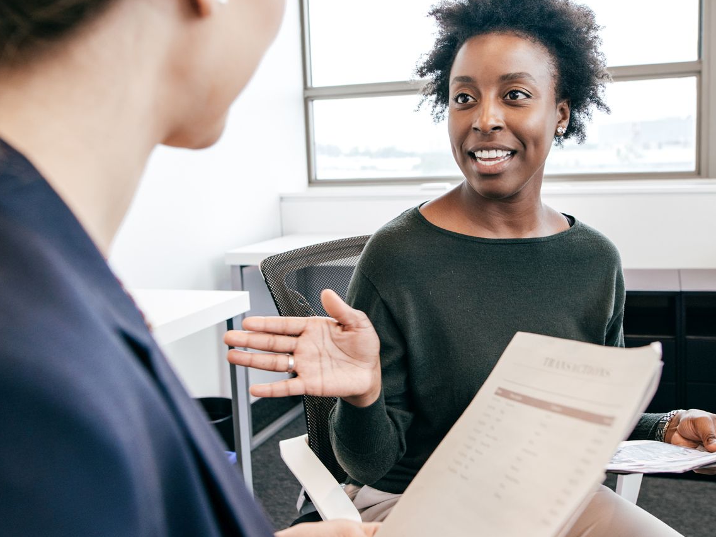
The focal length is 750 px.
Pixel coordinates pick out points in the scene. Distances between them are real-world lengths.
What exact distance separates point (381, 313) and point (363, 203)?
227 cm

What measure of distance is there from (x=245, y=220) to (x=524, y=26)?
6.97 ft

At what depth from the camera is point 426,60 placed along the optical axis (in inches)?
60.0

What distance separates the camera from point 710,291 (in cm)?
240

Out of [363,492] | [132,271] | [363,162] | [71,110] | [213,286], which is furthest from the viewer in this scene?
[363,162]

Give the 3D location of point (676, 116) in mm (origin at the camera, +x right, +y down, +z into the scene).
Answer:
(1364, -649, 3140)

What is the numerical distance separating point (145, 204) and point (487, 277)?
1736 mm

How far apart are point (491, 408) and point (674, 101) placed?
2.87m

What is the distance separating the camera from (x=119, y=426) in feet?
1.22

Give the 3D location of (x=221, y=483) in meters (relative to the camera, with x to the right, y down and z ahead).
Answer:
(-0.08, 0.12, 0.44)

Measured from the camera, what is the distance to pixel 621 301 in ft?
4.34

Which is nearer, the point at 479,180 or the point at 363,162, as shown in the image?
the point at 479,180

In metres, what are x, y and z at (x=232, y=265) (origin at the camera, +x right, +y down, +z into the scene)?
(-0.50, -0.01, 3.01)

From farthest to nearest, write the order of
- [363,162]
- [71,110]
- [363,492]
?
[363,162] → [363,492] → [71,110]

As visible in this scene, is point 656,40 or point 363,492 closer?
point 363,492

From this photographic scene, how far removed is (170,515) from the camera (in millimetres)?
413

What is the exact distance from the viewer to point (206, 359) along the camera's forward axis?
3.00 metres

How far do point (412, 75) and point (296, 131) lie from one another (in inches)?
88.4

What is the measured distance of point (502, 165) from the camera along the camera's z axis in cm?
129

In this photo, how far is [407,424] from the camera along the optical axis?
121cm

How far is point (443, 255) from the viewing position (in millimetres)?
1247

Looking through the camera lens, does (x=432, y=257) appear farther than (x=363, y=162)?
No

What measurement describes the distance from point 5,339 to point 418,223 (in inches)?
38.9
